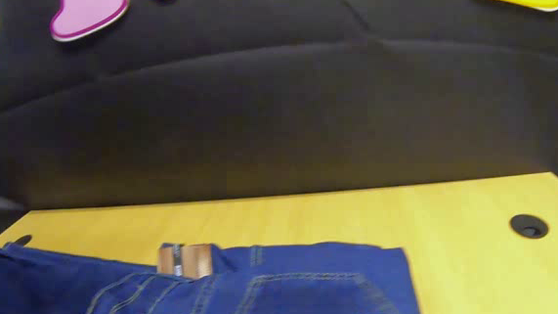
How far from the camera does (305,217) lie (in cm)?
43.7

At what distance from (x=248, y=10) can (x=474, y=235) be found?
391 mm

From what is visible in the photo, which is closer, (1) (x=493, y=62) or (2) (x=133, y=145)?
(1) (x=493, y=62)

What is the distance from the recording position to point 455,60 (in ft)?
1.09

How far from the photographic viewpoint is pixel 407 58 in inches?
13.36

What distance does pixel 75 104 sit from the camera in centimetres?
39.9

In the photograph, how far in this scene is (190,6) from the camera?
12.52 inches

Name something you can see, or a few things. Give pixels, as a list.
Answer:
- wooden table (541, 304)

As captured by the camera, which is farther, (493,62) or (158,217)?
(158,217)

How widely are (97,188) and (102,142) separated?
13.6cm

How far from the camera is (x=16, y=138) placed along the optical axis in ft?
1.45

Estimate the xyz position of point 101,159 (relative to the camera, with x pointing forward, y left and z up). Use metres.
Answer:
(0.474, 0.302, 0.002)

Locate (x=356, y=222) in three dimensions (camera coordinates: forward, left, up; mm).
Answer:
(400, -104, -97)

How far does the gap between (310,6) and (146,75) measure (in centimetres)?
22.5

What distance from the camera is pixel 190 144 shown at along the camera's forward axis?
0.44 m

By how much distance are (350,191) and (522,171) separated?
1.016ft

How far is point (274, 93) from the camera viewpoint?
38.3 cm
